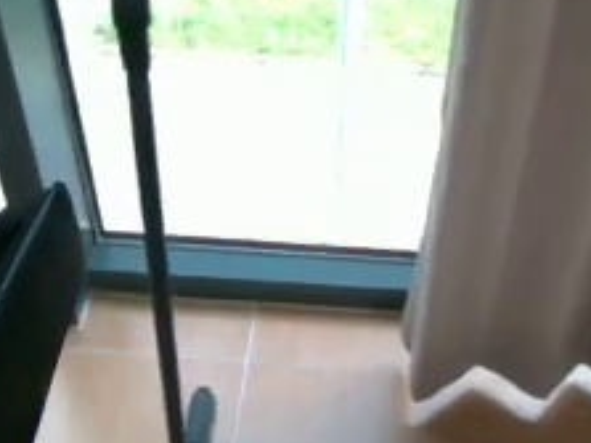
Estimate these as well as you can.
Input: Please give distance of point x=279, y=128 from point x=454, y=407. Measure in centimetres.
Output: 54.0 cm.
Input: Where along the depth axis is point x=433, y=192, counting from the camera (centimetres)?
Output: 114.7 cm.
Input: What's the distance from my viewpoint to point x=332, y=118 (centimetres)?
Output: 138.5 cm.
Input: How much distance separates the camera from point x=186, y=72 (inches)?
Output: 53.9 in.
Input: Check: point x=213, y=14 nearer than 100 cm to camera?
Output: No.
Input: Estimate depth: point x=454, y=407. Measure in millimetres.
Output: 1414 mm.
